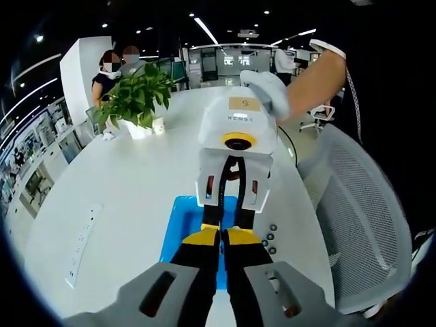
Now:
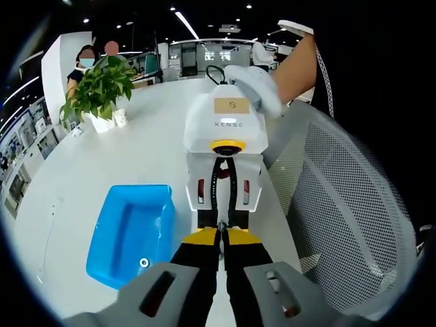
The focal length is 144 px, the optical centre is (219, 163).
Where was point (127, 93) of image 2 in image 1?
[165, 102]
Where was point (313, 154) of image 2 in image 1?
[338, 171]
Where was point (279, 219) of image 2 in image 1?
[312, 222]
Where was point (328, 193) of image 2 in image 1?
[347, 202]
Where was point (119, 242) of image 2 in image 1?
hidden
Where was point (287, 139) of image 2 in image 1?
[317, 157]
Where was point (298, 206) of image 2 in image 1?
[325, 212]
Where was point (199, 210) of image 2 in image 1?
moved
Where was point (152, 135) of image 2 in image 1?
[196, 146]
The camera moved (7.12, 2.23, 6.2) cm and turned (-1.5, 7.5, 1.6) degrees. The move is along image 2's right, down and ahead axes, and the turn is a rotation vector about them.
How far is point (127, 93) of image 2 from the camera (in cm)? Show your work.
Match in image 1: (165, 102)
Lens distortion: too large to triangulate
Depth by eye: about 48.6 cm
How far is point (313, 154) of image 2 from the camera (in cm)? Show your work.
Match in image 1: (338, 171)
Lens distortion: too large to triangulate
Depth by eye: about 24.0 cm
